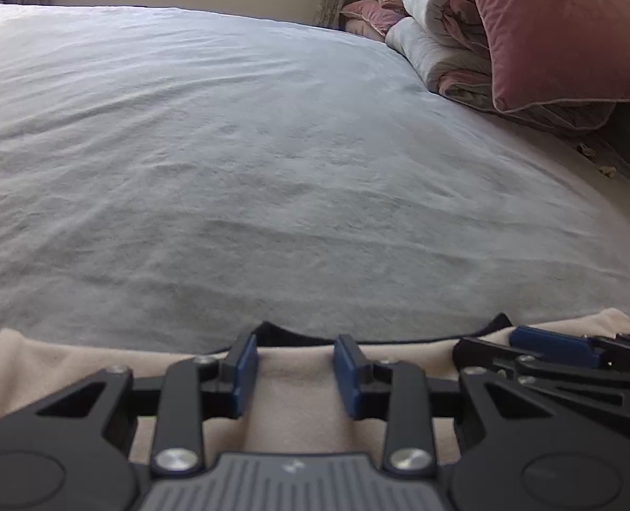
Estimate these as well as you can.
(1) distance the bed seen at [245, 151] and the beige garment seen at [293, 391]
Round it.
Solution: 23 cm
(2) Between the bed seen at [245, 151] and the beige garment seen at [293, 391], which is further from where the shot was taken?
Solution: the bed
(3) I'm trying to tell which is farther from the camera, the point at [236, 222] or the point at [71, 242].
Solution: the point at [236, 222]
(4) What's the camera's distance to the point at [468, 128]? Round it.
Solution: 56 cm
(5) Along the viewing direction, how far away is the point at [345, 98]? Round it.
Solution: 52 cm
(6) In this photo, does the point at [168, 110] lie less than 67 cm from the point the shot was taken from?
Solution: yes
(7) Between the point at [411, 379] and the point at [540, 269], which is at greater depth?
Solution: the point at [540, 269]
